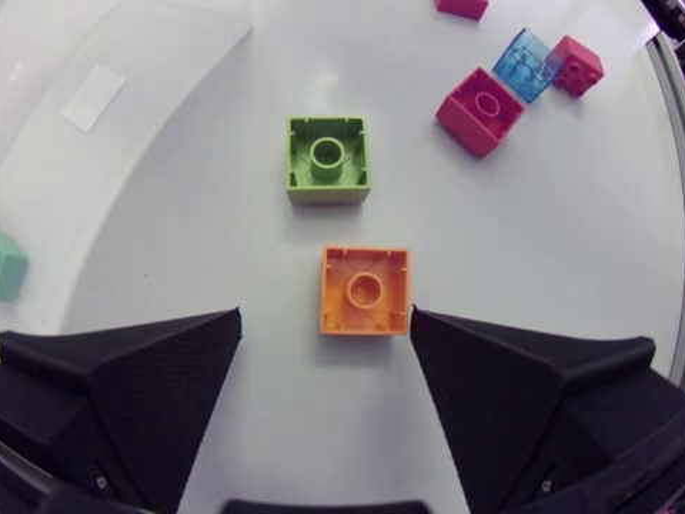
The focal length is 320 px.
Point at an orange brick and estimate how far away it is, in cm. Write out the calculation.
Position in the image: (364, 271)
Edge pixels: (363, 247), (363, 334)
Size in pixels = 334 - 247 = 87 px
Real size ~ 3.3 cm
Distance from the camera = focal length * real size / size in pixels = 320 * 3.3 / 87 = 12.1 cm
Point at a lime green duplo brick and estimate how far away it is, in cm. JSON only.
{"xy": [327, 140], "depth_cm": 12.3}
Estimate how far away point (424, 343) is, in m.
0.096
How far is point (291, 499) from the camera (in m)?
0.115
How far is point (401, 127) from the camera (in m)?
0.148
